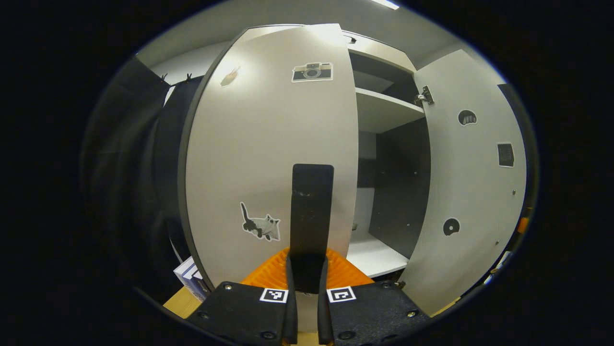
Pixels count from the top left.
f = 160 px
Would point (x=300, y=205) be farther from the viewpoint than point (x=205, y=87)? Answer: no
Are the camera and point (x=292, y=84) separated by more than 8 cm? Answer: yes
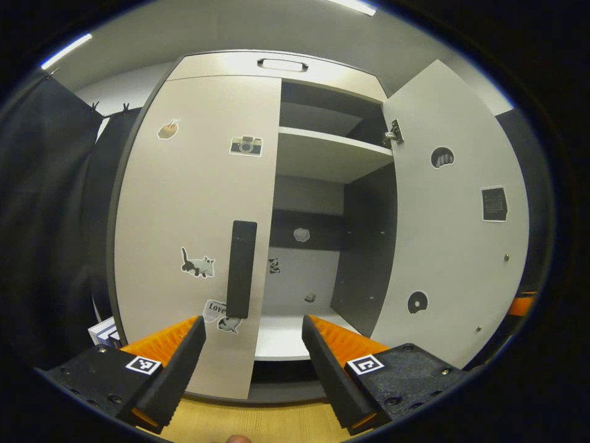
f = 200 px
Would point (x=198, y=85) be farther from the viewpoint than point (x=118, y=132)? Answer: no
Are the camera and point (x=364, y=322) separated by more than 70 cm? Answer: no
